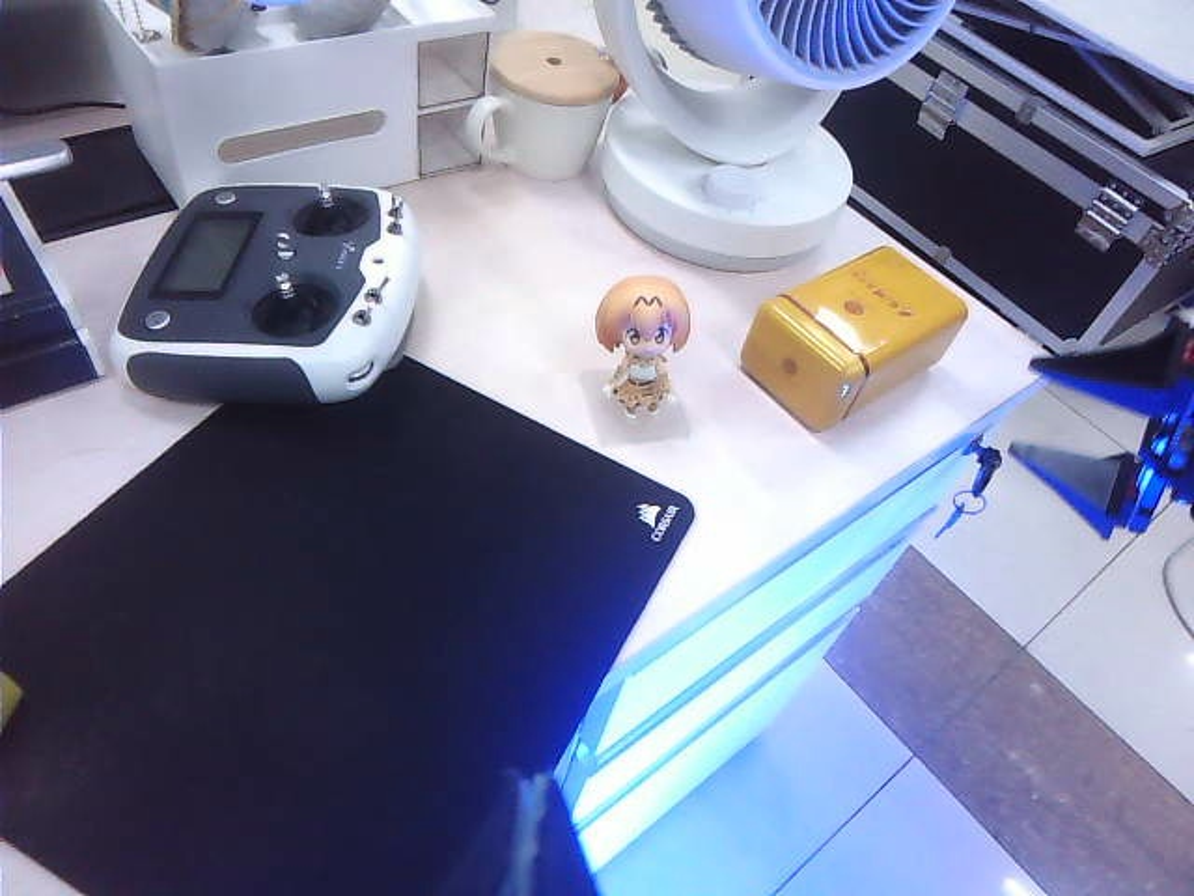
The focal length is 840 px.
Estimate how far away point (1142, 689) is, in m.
1.365
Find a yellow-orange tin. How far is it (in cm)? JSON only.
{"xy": [844, 336], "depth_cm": 54.0}
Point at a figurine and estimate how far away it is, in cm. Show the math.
Position in the image: (644, 308)
Edge pixels: (642, 277), (642, 407)
Size in the image = 407 - 277 = 130 px
True size ~ 8.0 cm
Distance = focal length * true size / size in the image = 840 * 8.0 / 130 = 51.7 cm
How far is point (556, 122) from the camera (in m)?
0.657
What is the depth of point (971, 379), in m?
0.631
